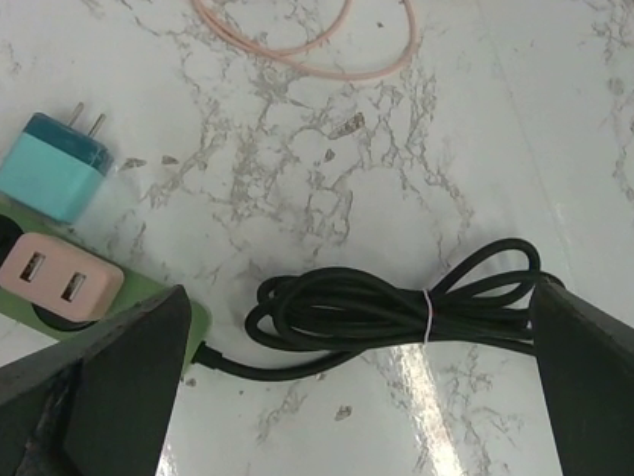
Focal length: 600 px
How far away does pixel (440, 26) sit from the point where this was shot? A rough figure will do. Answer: roughly 379 millimeters
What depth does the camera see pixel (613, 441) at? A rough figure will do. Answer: roughly 97 millimeters
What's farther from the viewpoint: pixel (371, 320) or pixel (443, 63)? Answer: pixel (443, 63)
